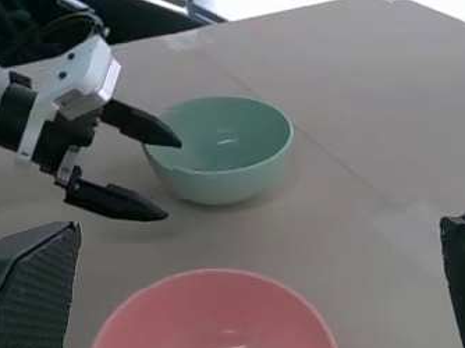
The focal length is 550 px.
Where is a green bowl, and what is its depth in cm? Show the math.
Location: (247, 169)
Edge pixels: (145, 151), (288, 151)
Size in pixels = 288 - 145 = 143 px
Actual size ≈ 11.9 cm
Distance = focal length × actual size / size in pixels = 550 × 11.9 / 143 = 45.8 cm
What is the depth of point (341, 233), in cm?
43.6
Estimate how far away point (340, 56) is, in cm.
71.1
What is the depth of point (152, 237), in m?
0.437
